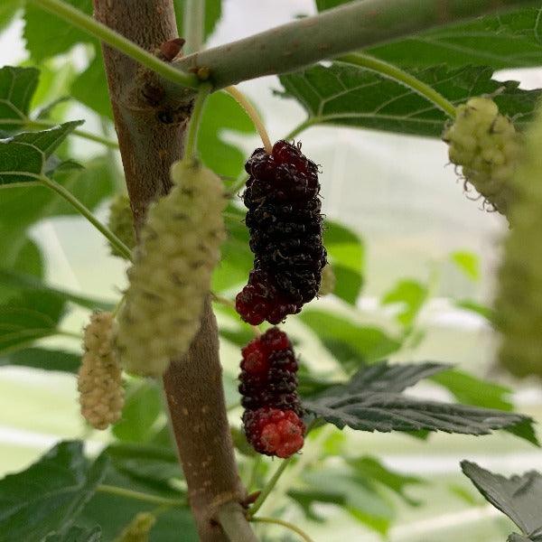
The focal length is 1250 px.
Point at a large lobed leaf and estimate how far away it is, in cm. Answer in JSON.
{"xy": [403, 409], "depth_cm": 25.9}
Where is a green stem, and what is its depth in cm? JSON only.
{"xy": [399, 79], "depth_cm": 19.8}
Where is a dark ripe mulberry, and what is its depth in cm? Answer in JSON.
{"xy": [281, 233], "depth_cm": 21.0}
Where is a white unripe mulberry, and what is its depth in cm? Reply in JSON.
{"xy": [172, 272], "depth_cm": 17.1}
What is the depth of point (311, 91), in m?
0.265
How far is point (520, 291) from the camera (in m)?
0.143
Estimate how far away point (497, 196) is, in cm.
17.5
